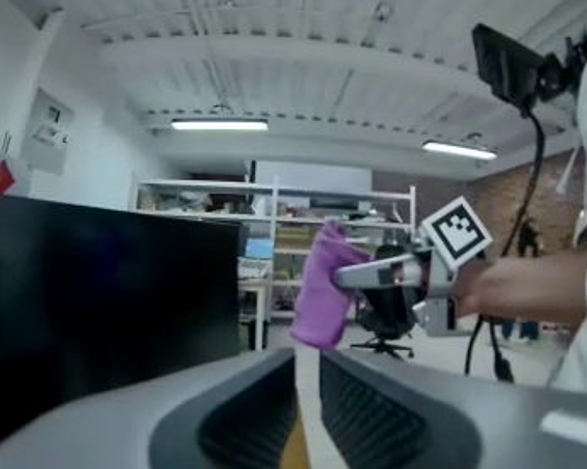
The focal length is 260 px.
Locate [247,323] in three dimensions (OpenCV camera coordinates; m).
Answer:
(-0.452, 0.886, 2.455)

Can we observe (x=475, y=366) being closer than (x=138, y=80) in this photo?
Yes

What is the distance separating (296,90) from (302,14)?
1.056 m

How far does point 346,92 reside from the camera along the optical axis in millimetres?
2558

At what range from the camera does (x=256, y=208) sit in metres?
3.137

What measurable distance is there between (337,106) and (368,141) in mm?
829

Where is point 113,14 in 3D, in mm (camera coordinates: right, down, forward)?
(-1399, -1697, 1362)

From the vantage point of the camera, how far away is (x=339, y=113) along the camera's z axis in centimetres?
299.5

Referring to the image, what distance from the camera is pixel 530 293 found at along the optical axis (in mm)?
246

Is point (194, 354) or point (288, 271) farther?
point (288, 271)

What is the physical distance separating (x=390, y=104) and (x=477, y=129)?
1.448m

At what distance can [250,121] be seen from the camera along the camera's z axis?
254.4 cm

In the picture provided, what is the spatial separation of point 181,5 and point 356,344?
126.55 inches

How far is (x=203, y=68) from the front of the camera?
7.180 ft

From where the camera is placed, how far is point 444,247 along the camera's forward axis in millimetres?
264

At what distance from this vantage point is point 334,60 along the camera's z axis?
178.9 cm

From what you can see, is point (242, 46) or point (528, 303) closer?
point (528, 303)

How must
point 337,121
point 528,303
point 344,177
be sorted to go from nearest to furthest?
point 528,303 < point 337,121 < point 344,177

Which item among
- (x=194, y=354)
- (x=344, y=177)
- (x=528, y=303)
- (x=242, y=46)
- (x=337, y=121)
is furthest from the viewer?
(x=344, y=177)

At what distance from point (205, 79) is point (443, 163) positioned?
3524mm

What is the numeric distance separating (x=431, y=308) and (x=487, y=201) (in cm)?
470.4

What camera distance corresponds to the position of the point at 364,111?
9.527 feet

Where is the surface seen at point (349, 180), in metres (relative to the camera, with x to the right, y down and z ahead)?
(0.932, -0.888, 4.153)
